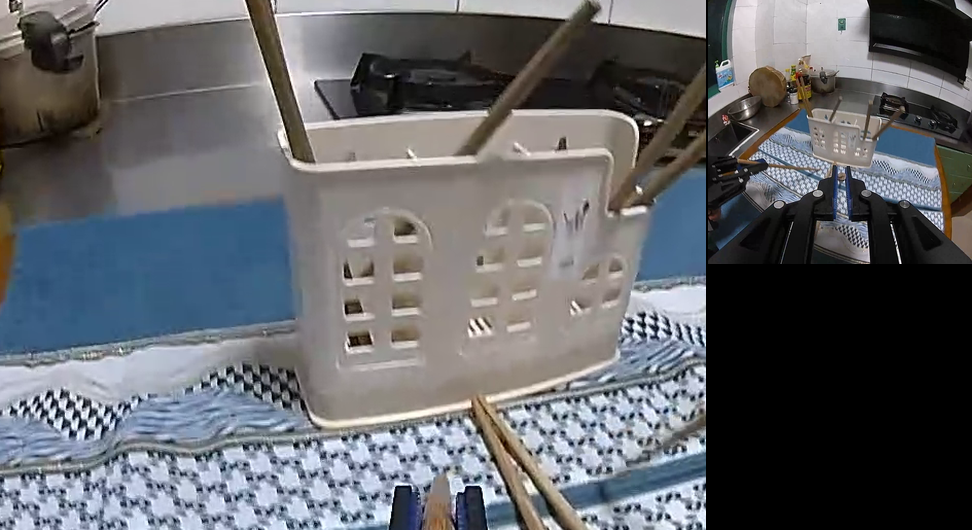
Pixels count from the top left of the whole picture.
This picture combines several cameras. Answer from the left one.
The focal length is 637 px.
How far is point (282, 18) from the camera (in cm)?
94.0
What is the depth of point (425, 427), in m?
0.333
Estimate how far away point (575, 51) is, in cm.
112.8
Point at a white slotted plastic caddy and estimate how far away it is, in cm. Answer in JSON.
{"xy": [465, 288], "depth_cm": 30.0}
